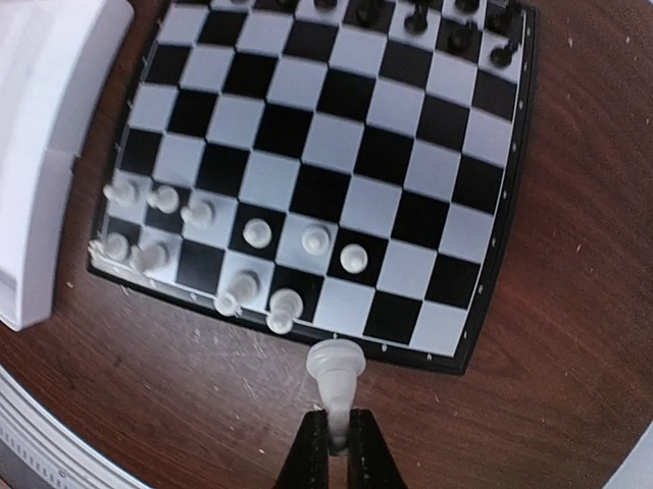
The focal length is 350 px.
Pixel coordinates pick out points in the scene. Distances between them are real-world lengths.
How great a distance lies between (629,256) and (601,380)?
0.378 feet

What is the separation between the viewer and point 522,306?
0.741ft

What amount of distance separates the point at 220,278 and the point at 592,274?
280 millimetres

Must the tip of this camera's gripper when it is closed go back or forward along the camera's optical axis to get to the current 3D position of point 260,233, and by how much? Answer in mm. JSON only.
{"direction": "forward", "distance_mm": 110}

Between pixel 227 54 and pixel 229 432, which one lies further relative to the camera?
pixel 229 432

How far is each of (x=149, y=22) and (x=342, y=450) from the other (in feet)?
0.990

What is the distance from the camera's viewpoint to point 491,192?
0.204 m

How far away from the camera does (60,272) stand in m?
0.228

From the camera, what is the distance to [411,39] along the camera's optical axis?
0.196 meters

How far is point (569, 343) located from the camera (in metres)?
0.229

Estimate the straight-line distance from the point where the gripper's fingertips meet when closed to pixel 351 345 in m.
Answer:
0.025

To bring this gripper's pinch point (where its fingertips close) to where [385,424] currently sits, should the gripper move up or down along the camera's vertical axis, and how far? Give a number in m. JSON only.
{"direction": "down", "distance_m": 0.083}

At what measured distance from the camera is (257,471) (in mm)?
240

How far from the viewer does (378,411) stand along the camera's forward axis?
233 mm

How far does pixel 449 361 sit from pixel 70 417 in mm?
345

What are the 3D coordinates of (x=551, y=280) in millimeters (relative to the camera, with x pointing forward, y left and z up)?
(224, -166, -29)

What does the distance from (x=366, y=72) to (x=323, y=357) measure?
0.174 metres

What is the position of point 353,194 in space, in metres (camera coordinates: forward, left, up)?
(0.204, -0.013, 0.028)

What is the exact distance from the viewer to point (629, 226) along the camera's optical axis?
8.67 inches

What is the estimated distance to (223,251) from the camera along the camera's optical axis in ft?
0.681

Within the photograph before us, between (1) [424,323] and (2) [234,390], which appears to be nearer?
(1) [424,323]

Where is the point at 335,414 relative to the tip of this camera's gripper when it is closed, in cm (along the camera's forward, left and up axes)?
(-1.0, 0.1, 1.0)

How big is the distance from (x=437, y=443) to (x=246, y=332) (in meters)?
0.174

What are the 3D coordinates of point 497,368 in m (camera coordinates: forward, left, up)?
(0.230, -0.126, -0.096)

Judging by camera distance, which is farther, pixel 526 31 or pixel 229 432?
pixel 229 432
